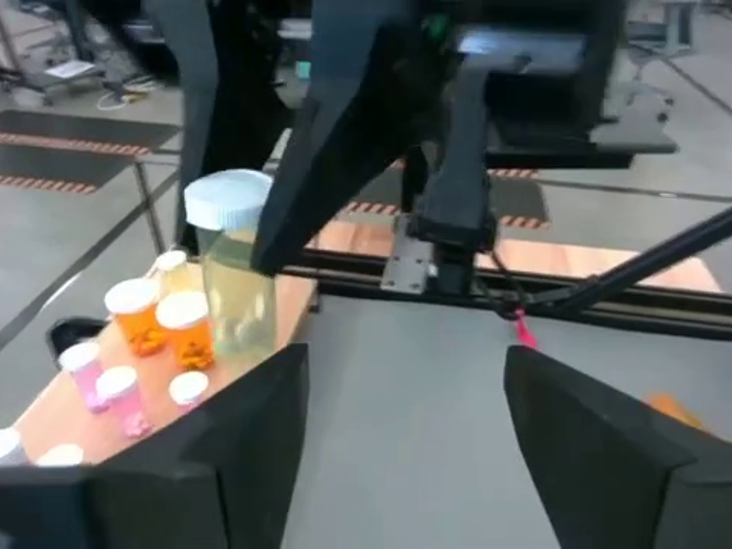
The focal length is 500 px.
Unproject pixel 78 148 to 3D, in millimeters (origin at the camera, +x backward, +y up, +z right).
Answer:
(-2987, 767, -1751)

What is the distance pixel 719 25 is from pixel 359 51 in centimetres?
727.9

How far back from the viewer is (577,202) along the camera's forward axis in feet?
8.193

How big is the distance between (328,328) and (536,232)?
1.888m

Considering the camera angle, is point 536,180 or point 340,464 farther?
point 536,180

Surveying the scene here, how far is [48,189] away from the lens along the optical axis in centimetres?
257.4

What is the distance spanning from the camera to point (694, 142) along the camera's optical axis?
10.077 ft

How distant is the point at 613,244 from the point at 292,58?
7.599 ft

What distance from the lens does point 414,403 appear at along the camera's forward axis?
500 millimetres

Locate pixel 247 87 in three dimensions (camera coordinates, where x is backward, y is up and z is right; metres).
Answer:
(-0.165, 0.063, -0.040)

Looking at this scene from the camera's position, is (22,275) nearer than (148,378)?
No

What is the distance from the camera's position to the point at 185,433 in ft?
0.214

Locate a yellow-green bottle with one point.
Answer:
(238, 261)

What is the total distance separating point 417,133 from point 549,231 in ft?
7.506

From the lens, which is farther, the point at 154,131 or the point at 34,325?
the point at 154,131

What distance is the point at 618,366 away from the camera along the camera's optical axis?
540 millimetres

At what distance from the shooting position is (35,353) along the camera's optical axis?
5.467ft

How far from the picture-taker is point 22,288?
1.941 m
